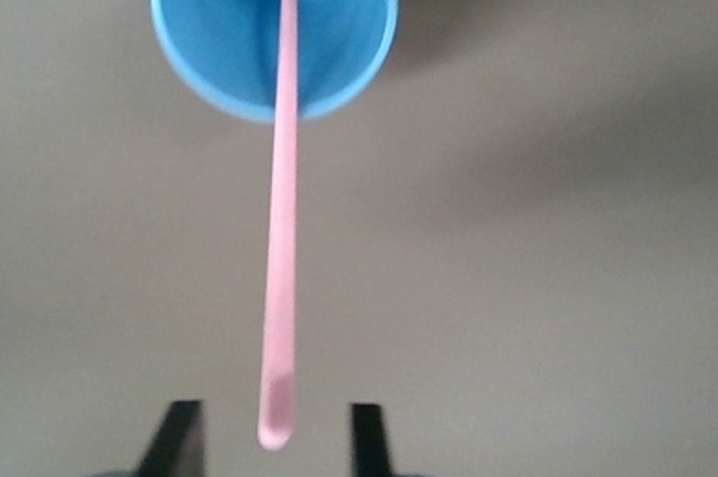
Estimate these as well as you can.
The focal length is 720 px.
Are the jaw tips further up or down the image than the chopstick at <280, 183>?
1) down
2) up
1

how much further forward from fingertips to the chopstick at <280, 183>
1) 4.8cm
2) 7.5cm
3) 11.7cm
1

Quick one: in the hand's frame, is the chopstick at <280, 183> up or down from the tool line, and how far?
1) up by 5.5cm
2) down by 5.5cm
1

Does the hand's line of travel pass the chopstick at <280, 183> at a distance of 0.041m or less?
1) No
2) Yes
1

